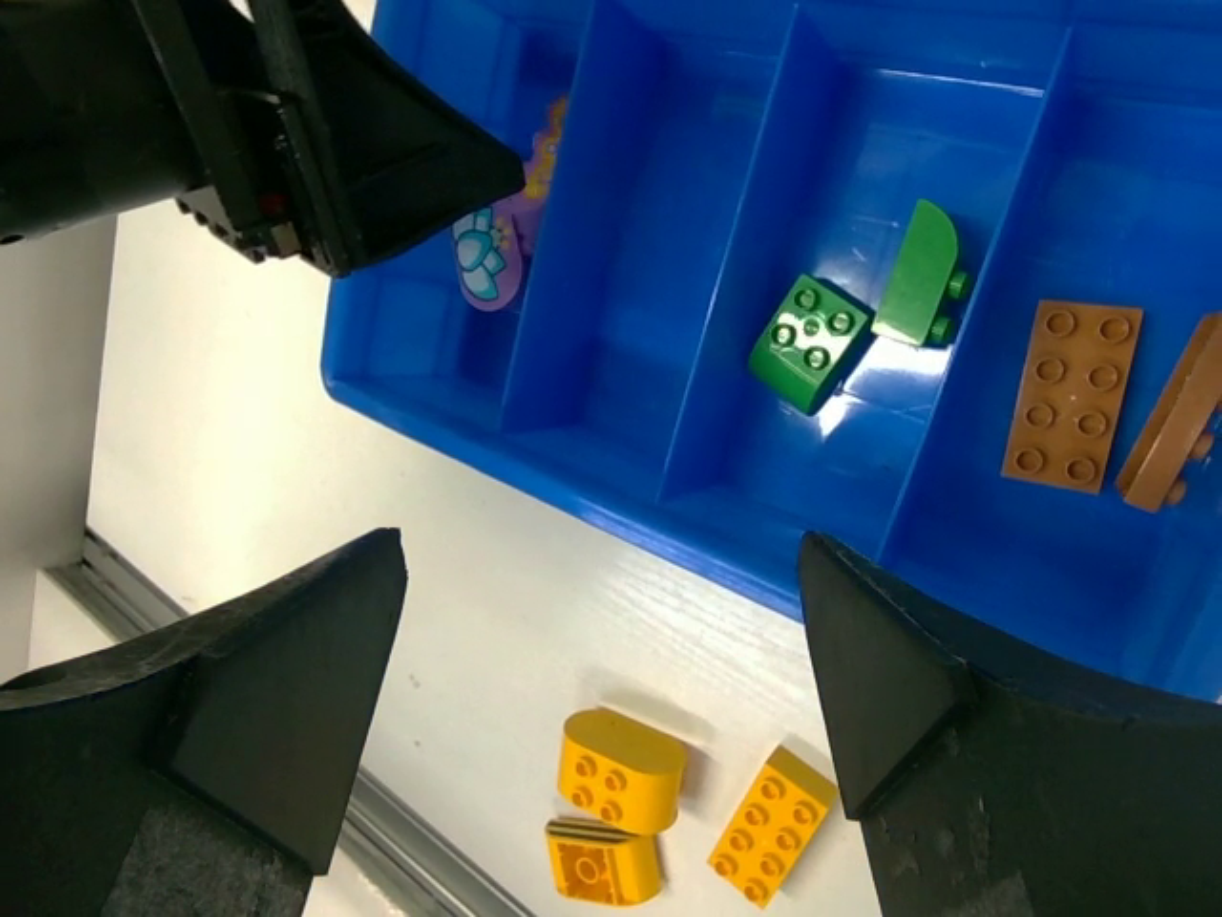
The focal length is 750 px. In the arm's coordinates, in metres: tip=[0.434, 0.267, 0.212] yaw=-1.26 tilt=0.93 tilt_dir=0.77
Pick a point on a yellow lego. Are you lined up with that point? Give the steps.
Yellow lego: pixel (787, 803)
Where the gripper would land if lowered straight down: (844, 475)
Error right in the image ≈ -0.019 m
Error up in the image ≈ -0.142 m
Image right, in the arm's axes = (cos(yaw), sin(yaw)) = (cos(-1.26), sin(-1.26)) = (0.306, -0.952)
Image up, in the arm's axes = (-sin(yaw), cos(yaw)) = (0.952, 0.306)
Move = error right × image right + error up × image up = -0.019 × (0.306, -0.952) + (-0.142) × (0.952, 0.306) = (-0.141, -0.025) m
Goal = tip + move = (0.434, 0.267) + (-0.141, -0.025) = (0.293, 0.242) m
Distance to move = √((-0.141)² + (-0.025)²) = 0.143 m
Lined up (within 0.02 m)? 0.143 ≥ 0.02, so no
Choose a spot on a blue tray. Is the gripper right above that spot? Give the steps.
Blue tray: pixel (638, 430)
Where the gripper would land if lowered straight down: (844, 475)
Error right in the image ≈ -0.096 m
Error up in the image ≈ 0.016 m
Image right, in the arm's axes = (cos(yaw), sin(yaw)) = (cos(-1.26), sin(-1.26)) = (0.306, -0.952)
Image up, in the arm's axes = (-sin(yaw), cos(yaw)) = (0.952, 0.306)
Move = error right × image right + error up × image up = -0.096 × (0.306, -0.952) + 0.016 × (0.952, 0.306) = (-0.014, 0.096) m
Goal = tip + move = (0.434, 0.267) + (-0.014, 0.096) = (0.420, 0.363) m
Distance to move = √((-0.014)² + 0.096²) = 0.097 m
Lined up (within 0.02 m)? 0.097 ≥ 0.02, so no
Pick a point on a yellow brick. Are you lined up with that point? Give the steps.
Yellow brick: pixel (604, 864)
Where the gripper would land if lowered straight down: (844, 475)
Error right in the image ≈ -0.114 m
Error up in the image ≈ -0.202 m
Image right, in the arm's axes = (cos(yaw), sin(yaw)) = (cos(-1.26), sin(-1.26)) = (0.306, -0.952)
Image up, in the arm's axes = (-sin(yaw), cos(yaw)) = (0.952, 0.306)
Move = error right × image right + error up × image up = -0.114 × (0.306, -0.952) + (-0.202) × (0.952, 0.306) = (-0.227, 0.047) m
Goal = tip + move = (0.434, 0.267) + (-0.227, 0.047) = (0.207, 0.314) m
Distance to move = √((-0.227)² + 0.047²) = 0.232 m
Lined up (within 0.02 m)? 0.232 ≥ 0.02, so no
